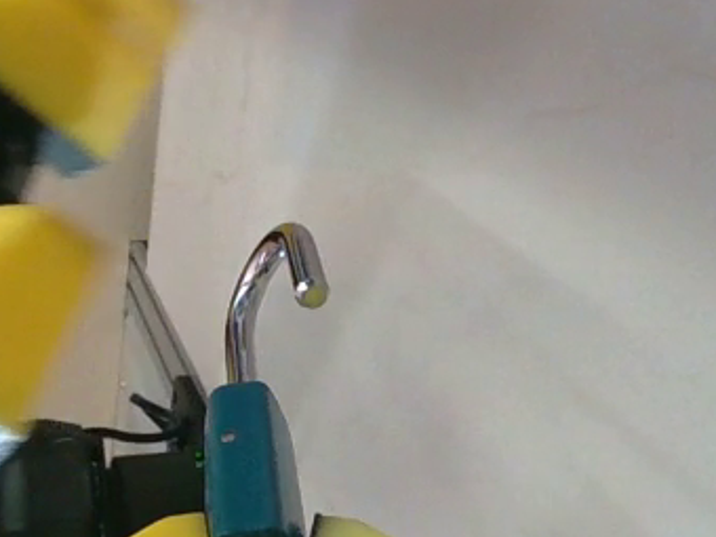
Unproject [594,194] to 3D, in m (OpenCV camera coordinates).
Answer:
(0.062, -0.019, 0.227)

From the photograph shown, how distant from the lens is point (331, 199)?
1.217 feet

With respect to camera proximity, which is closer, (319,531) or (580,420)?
(319,531)

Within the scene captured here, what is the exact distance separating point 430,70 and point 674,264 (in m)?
0.13

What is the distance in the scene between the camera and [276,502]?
8.5 cm

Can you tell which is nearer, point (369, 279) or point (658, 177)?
point (658, 177)

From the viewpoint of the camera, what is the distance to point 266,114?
0.44m

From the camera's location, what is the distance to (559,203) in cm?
23.8

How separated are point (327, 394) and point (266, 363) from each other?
0.07 metres

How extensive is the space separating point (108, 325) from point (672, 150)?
25.94 inches

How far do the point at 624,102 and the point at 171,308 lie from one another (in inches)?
18.33

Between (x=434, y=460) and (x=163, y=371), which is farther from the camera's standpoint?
(x=163, y=371)

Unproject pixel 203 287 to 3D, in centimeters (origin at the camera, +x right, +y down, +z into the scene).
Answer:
(-10.4, 1.3, 54.9)

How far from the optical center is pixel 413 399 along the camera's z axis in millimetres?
308

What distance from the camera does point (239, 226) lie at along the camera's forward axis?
0.48 metres

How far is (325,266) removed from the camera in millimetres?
376

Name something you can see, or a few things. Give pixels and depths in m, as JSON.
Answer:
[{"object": "small teal-blue padlock", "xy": [257, 474], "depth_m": 0.088}]

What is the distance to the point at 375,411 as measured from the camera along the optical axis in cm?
33.5
